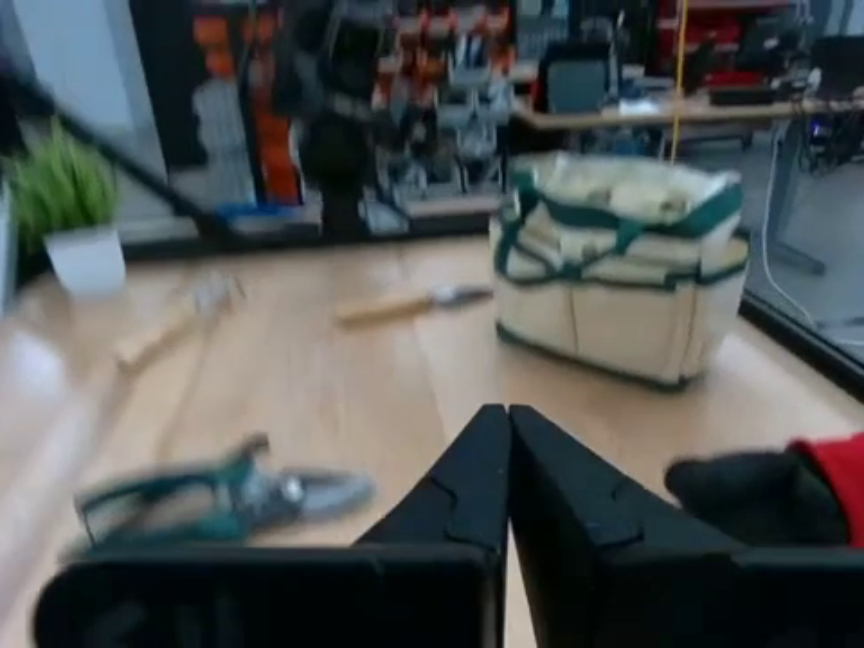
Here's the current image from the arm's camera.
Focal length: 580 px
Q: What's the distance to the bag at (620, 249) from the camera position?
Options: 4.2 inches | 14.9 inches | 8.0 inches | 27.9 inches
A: 14.9 inches
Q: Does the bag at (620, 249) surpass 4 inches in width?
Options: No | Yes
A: Yes
